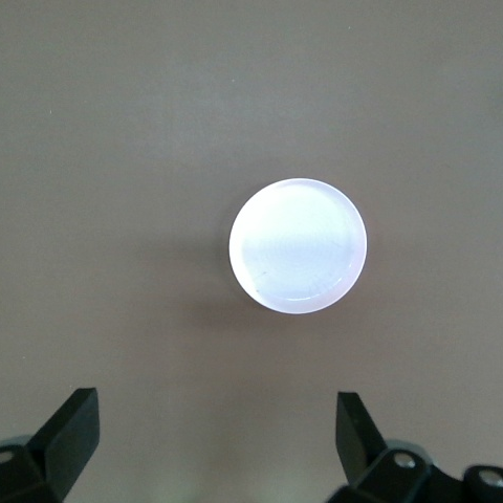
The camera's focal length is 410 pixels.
lateral correction for the small pale plate near (298, 245):
right
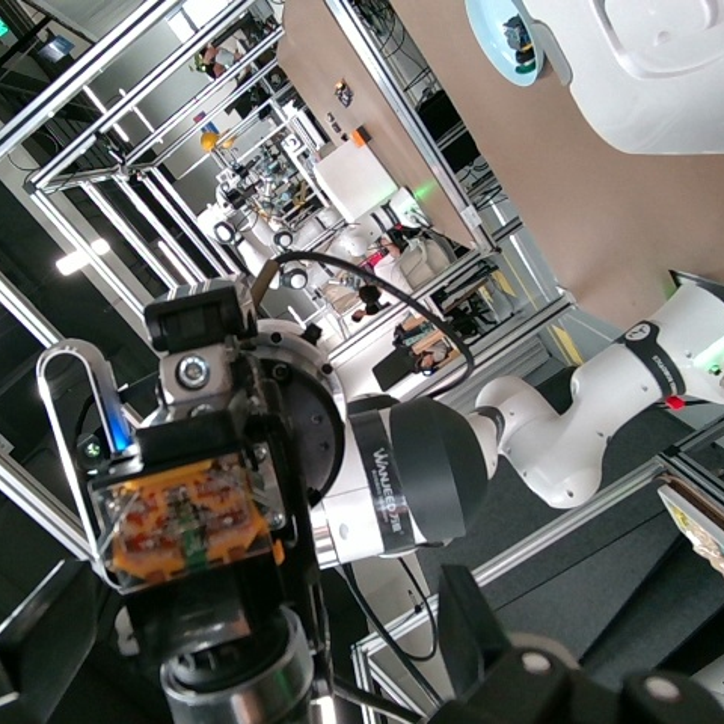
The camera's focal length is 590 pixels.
lateral correction for the orange switch near (190, 519):
left
